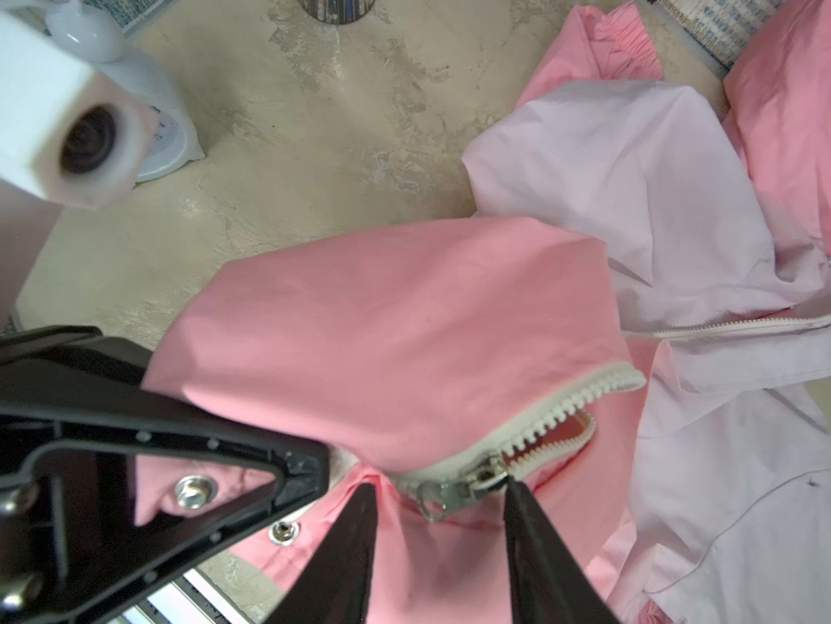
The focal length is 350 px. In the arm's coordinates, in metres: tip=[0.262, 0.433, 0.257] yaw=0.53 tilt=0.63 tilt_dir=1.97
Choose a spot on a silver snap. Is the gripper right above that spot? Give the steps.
Silver snap: pixel (195, 490)
Going straight down, the gripper lands at: (411, 408)
Offset right in the image ≈ -0.067 m
Offset up in the image ≈ 0.003 m
Image right, in the arm's axes = (cos(yaw), sin(yaw)) = (cos(0.53), sin(0.53)) = (0.863, 0.506)
Image up, in the arm's axes = (-sin(yaw), cos(yaw)) = (-0.506, 0.863)
Move = offset right × image right + offset up × image up = -0.067 × (0.863, 0.506) + 0.003 × (-0.506, 0.863) = (-0.059, -0.031) m
New position = tip + move = (0.262, 0.433) + (-0.059, -0.031) = (0.203, 0.402) m
Distance to move = √((-0.059)² + (-0.031)²) = 0.067 m
Lined up (within 0.02 m)? 0.067 ≥ 0.02, so no
